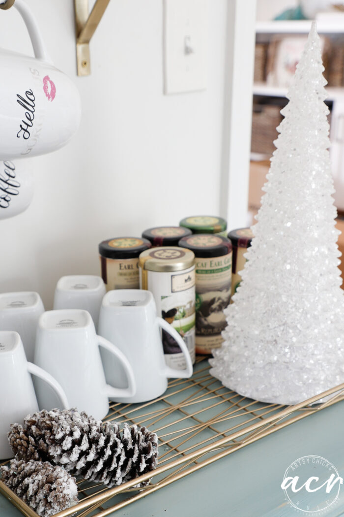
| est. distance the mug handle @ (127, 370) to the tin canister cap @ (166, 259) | 5.8 inches |
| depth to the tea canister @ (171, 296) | 40.3 inches |
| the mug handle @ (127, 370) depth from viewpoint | 37.5 inches |
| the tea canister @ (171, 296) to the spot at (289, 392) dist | 7.1 inches |
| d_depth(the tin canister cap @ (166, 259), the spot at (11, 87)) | 8.0 inches |
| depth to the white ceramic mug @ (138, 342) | 38.2 inches |
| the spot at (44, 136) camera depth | 33.7 inches |
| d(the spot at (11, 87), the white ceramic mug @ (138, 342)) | 12.8 inches |
